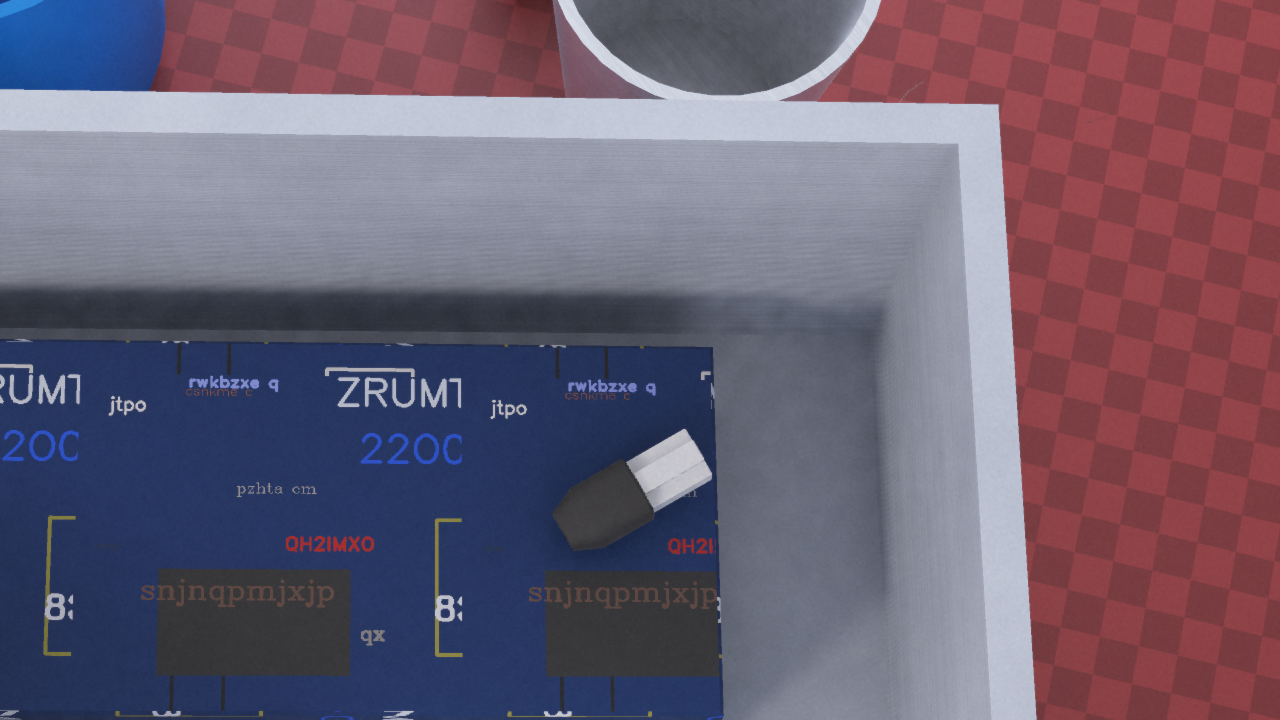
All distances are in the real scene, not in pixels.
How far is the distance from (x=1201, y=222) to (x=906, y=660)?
146 mm

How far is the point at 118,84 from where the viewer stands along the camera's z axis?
0.813m

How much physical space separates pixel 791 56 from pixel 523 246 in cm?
9.7

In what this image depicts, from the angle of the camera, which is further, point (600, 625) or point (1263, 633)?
point (1263, 633)

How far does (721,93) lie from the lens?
849 millimetres

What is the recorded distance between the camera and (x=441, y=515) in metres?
0.767

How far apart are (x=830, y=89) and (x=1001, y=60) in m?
0.043

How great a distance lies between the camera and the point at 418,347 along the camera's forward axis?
78.0 cm

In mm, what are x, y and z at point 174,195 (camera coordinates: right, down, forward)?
(-97, -34, 740)

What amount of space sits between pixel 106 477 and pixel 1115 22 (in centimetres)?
27.7

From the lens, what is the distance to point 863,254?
782mm

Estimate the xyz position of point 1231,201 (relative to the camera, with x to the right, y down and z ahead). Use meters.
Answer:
(0.143, -0.038, 0.857)

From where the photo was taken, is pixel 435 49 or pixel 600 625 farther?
pixel 435 49

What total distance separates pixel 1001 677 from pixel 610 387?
13.3cm

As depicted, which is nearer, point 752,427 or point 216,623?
point 216,623

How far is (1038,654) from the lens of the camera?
2.672 ft

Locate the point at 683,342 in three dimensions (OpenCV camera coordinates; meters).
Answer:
(0.010, -0.004, 0.828)

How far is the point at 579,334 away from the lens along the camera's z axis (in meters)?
0.827

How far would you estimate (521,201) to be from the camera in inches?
29.44

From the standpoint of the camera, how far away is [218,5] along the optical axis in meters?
0.849
